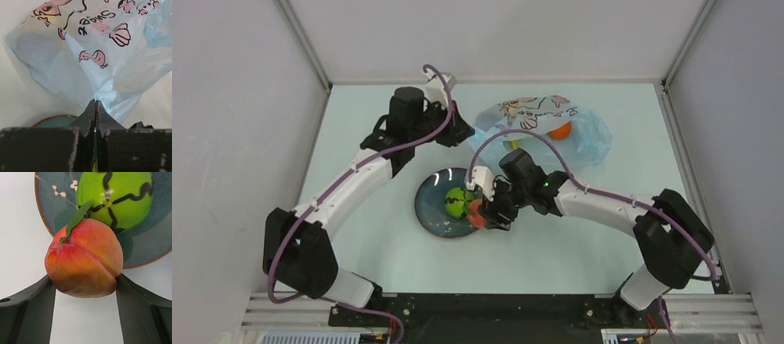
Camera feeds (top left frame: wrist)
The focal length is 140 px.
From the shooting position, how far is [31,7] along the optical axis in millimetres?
409

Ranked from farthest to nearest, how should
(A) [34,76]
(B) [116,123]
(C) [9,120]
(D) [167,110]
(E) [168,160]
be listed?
(D) [167,110] → (A) [34,76] → (C) [9,120] → (B) [116,123] → (E) [168,160]

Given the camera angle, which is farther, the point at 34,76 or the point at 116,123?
the point at 34,76

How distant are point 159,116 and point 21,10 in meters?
0.531

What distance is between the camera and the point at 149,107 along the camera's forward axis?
0.455 m

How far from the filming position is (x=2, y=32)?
363 mm

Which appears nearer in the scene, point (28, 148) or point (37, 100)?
point (28, 148)

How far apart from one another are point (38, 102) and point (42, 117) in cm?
3.9

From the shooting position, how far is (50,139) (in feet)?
0.112

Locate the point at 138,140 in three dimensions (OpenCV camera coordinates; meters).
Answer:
(0.013, 0.013, 0.032)

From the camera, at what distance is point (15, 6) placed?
394mm

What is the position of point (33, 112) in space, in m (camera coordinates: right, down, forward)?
(-0.121, 0.060, 0.336)

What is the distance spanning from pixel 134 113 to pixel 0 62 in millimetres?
386

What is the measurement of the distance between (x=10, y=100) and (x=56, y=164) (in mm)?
339

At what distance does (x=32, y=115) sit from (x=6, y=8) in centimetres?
28.8

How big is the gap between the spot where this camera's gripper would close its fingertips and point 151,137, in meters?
0.117

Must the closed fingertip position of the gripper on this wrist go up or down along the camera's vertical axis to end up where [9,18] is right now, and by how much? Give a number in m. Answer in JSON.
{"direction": "up", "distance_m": 0.192}

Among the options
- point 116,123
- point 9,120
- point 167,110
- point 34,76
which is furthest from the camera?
point 167,110

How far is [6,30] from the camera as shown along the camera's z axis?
368 millimetres

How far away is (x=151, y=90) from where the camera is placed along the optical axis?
0.478 metres

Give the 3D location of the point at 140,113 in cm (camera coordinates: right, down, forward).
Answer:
(17.4, 8.5, 43.7)

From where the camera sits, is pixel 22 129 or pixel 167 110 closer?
pixel 22 129

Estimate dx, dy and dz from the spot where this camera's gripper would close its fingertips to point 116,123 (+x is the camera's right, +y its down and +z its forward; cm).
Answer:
(0.8, 0.7, -6.4)

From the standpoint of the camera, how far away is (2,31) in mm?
364

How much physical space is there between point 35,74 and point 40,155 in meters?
0.345

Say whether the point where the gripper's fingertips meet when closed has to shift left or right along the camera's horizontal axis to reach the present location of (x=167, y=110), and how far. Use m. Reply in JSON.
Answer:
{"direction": "right", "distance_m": 0.280}

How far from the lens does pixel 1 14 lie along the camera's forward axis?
37.5 cm
